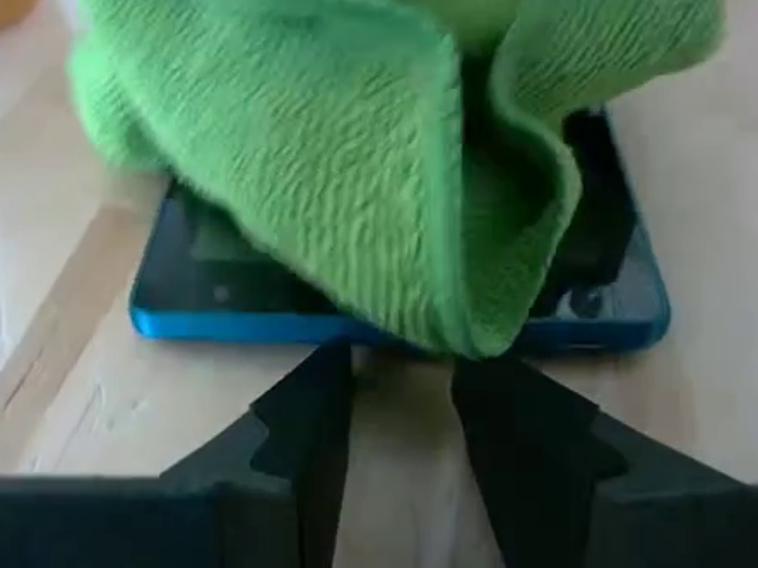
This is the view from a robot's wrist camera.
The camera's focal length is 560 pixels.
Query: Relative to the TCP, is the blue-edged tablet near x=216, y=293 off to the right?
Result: No
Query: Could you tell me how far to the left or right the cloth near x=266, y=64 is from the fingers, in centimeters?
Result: 2.3 cm left.
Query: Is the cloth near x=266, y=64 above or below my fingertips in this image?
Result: Above.
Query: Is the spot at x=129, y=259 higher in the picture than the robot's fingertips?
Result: Yes.
